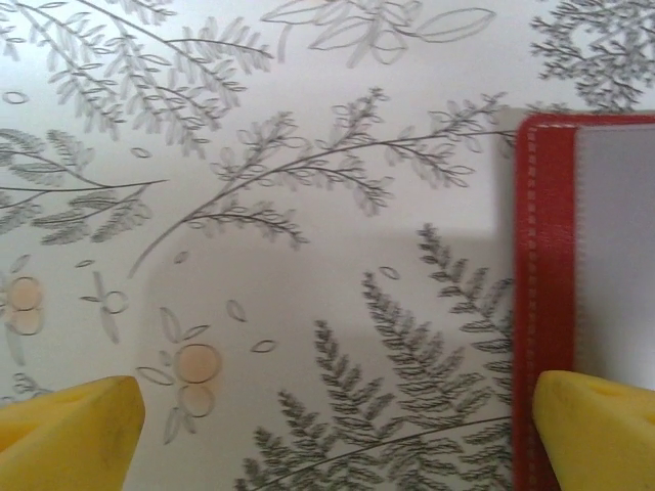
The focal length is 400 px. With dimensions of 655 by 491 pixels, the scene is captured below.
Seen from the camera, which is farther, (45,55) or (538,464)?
(45,55)

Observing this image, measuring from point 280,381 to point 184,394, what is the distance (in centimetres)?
2.8

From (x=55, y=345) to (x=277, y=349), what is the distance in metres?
0.067

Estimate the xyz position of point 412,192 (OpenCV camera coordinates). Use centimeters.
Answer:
(2.2, -1.4, 10.6)

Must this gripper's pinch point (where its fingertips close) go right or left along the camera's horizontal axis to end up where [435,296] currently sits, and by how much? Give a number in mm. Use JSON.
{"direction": "right", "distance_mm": 25}

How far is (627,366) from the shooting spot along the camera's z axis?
0.094 m

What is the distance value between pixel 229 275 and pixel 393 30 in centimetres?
8.2

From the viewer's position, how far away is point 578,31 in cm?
10.5

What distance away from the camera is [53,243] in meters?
0.118

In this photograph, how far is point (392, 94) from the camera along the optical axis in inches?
4.30

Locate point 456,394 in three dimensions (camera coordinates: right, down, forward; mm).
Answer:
(32, 38, 101)

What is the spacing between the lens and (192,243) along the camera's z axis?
0.113 meters

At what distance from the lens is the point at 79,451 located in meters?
0.070

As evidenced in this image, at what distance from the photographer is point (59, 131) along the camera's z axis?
0.397 ft

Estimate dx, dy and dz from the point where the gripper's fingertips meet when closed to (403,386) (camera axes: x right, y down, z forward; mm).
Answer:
(17, 2, 9)

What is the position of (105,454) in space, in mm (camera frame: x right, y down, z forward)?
(-45, 42, 80)

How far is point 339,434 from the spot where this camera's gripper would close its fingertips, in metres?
0.018

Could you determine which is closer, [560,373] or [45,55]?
[560,373]

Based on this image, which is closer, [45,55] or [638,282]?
[638,282]

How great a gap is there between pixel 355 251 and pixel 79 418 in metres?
0.070

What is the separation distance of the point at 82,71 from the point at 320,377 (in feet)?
0.384

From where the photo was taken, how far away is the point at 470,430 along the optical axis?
0.100 m

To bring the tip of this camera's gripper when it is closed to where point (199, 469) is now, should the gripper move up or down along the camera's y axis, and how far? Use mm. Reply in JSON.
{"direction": "down", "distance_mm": 26}

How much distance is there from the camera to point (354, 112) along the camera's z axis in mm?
110
